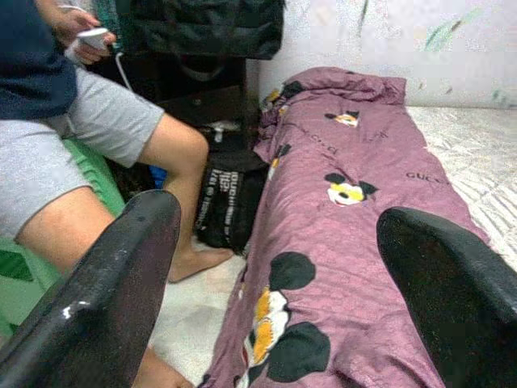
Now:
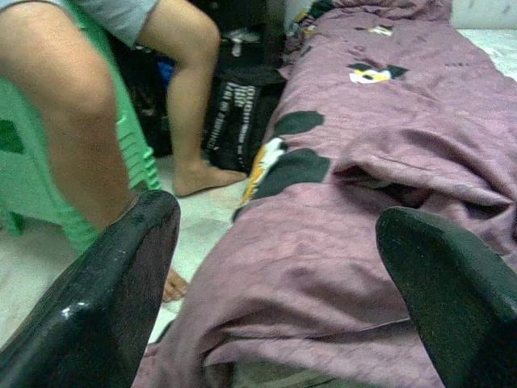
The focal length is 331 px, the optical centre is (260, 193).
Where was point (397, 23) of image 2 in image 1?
[361, 108]
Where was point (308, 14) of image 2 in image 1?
[281, 95]
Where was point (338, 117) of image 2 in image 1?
[327, 266]
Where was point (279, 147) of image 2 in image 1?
[283, 309]
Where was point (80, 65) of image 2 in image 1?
hidden
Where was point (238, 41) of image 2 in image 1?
[220, 130]
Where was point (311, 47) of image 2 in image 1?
[289, 146]
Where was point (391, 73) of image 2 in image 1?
[363, 190]
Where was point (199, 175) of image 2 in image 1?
[192, 262]
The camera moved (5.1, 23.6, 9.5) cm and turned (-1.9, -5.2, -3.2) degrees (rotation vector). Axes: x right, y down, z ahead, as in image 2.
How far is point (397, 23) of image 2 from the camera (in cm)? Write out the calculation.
In image 1: (361, 108)
Lens distortion: small
Without the rotation = (361, 108) rotated by (1.9, 5.2, 3.2) degrees = (401, 100)
Shift in y = 100 − 23 = 77 px
Pixels from centre = 100 − 193 = -93 px
Depth = (focal length × move down − pixels from centre × move ahead) ÷ shift = (331 × 23.6 − (-93) × 9.5) ÷ 77 = (7811.6 − (-883.5)) ÷ 77 = 8695.1 ÷ 77 = 112.9 cm
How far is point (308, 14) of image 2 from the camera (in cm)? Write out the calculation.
In image 1: (281, 95)
Lens distortion: small
Without the rotation = (281, 95) rotated by (1.9, 5.2, 3.2) degrees = (318, 84)
Shift in y = 84 − 14 = 70 px
Pixels from centre = 84 − 193 = -109 px
Depth = (focal length × move down − pixels from centre × move ahead) ÷ shift = (331 × 23.6 − (-109) × 9.5) ÷ 70 = (7811.6 − (-1035.5)) ÷ 70 = 8847.1 ÷ 70 = 126.4 cm
